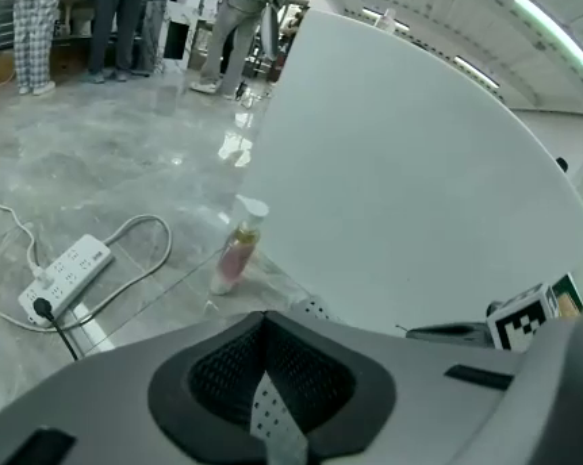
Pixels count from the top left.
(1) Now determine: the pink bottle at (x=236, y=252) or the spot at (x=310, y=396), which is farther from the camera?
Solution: That would be the pink bottle at (x=236, y=252).
